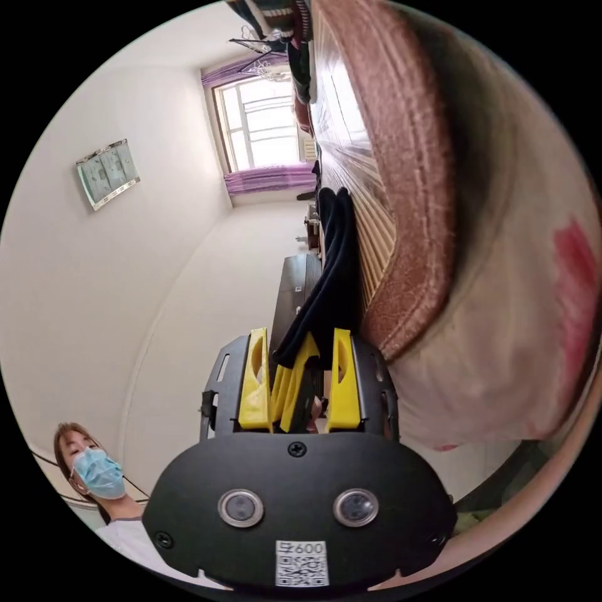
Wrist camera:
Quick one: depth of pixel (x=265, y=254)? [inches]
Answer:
120.3
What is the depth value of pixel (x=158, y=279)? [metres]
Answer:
2.510
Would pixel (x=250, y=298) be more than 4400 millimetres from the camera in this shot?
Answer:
no
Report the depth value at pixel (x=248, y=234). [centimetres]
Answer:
351.0
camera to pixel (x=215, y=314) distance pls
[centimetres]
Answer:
239.4
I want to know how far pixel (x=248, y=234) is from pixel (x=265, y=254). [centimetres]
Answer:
91.9
